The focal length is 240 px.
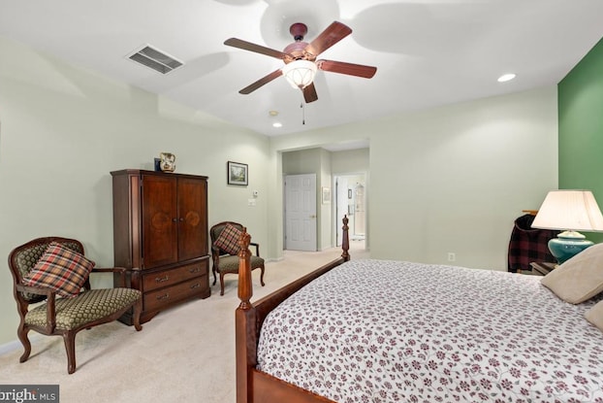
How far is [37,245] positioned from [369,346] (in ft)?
9.42

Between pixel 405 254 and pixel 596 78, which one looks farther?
pixel 405 254

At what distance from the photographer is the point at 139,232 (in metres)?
2.55

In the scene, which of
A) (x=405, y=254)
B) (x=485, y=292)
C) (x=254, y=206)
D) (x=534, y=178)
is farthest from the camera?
(x=254, y=206)

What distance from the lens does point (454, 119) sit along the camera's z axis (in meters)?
3.59

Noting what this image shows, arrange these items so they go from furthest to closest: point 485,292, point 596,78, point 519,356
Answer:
point 596,78 → point 485,292 → point 519,356

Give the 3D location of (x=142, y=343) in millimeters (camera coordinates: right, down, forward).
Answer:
(-1443, 1278, 2216)

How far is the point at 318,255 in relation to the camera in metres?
5.79

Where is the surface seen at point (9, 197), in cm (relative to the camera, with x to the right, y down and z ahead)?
(-254, -4, 212)

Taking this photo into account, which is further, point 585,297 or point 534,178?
point 534,178

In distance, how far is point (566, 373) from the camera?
0.84m

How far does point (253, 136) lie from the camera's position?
4.84m

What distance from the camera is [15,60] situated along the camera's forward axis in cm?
214

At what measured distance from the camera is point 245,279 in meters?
1.33

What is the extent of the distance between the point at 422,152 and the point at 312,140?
2002mm

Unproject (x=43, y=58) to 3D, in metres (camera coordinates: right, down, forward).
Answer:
(-2.44, -1.35, 2.30)

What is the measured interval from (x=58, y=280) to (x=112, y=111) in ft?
6.13

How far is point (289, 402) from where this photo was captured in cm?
123

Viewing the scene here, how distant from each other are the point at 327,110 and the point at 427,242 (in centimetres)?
259

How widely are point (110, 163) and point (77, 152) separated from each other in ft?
0.98

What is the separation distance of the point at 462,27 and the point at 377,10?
0.79 m

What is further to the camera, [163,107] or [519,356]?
[163,107]

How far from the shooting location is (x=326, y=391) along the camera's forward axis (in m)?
1.16
